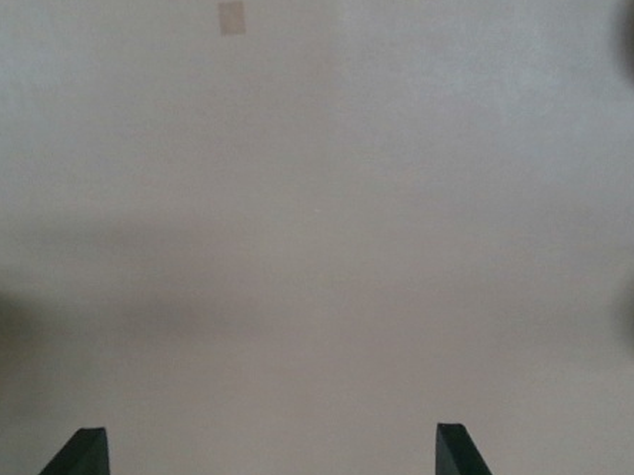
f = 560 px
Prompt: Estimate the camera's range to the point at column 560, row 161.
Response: Around 55.2 cm.

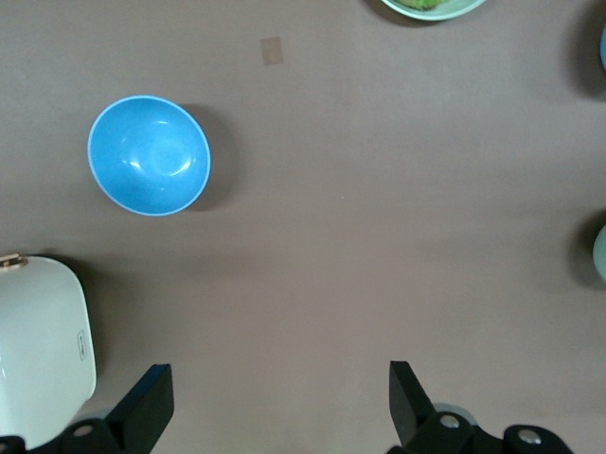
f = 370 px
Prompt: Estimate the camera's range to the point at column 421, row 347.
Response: Around 56.9 cm.

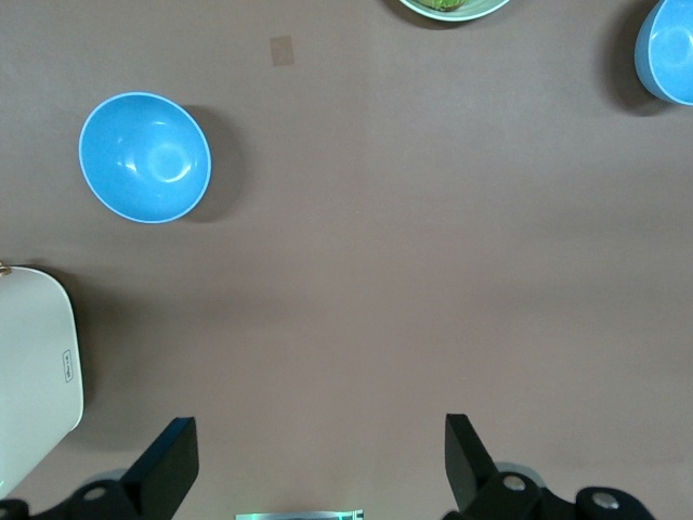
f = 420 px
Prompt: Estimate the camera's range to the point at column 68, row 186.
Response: Around 49.4 cm.

